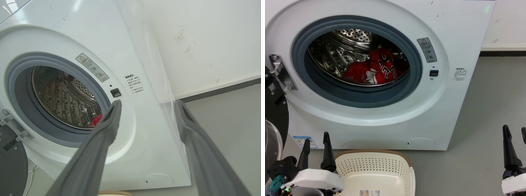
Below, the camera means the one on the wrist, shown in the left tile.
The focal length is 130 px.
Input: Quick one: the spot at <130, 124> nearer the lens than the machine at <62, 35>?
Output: No
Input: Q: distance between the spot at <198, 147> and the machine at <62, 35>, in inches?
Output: Approximately 13.2 in
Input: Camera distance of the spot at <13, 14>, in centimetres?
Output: Approximately 29.0 cm
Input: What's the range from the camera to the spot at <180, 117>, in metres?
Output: Approximately 0.089 m
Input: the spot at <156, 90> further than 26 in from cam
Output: No
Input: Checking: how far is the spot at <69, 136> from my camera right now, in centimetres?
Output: Approximately 53.9 cm
